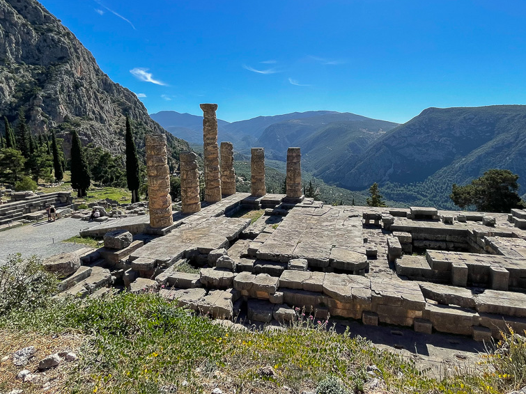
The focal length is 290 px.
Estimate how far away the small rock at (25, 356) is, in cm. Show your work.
Edge pixels: (12, 361), (35, 351)
Physical span ≈ 32.5 cm
Apparent span = √((35 - 12)² + (361 - 351)²) = 25 px
Depth = focal length × physical span / apparent span = 290 × 32.5 / 25 = 377.0 cm
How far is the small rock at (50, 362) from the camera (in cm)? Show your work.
Edge pixels: (37, 367), (60, 358)
Physical span ≈ 32.6 cm
Apparent span = √((60 - 37)² + (367 - 358)²) = 25 px
Depth = focal length × physical span / apparent span = 290 × 32.6 / 25 = 378.2 cm
